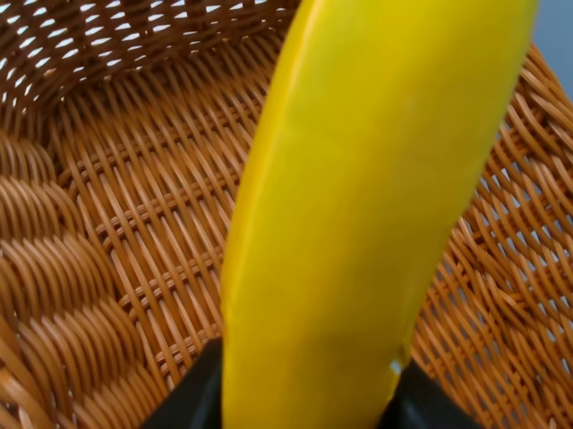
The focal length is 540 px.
Which of the spot at pixel 93,102 and the spot at pixel 422,113 is at the greater distance from the camera?
a. the spot at pixel 93,102
b. the spot at pixel 422,113

a

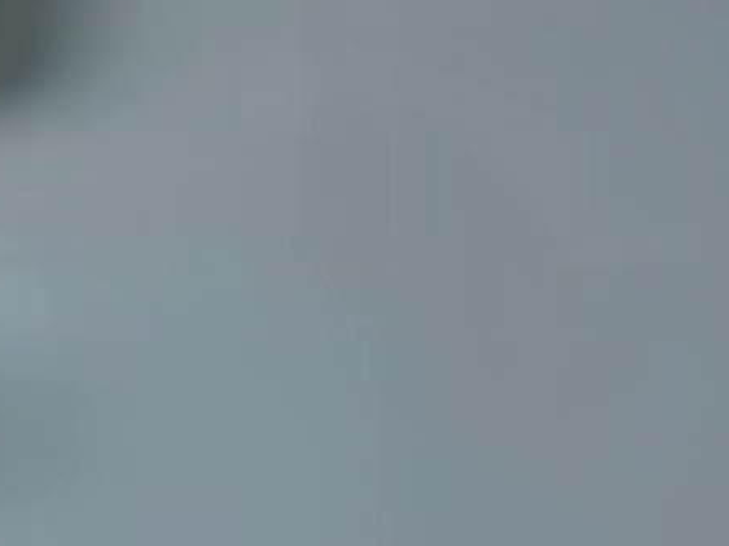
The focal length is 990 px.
Which of the spot at pixel 396,495 and the spot at pixel 243,199 is at the greater distance from the camera?
a. the spot at pixel 396,495
b. the spot at pixel 243,199

b

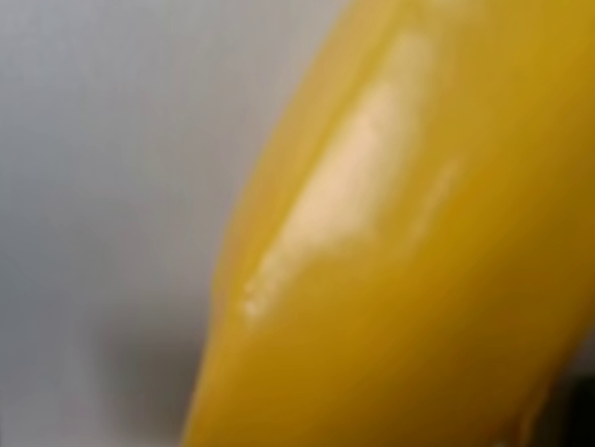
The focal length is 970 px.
Which of the spot at pixel 66,252 and the spot at pixel 511,242 is at the greater distance from the camera?
a. the spot at pixel 66,252
b. the spot at pixel 511,242

a

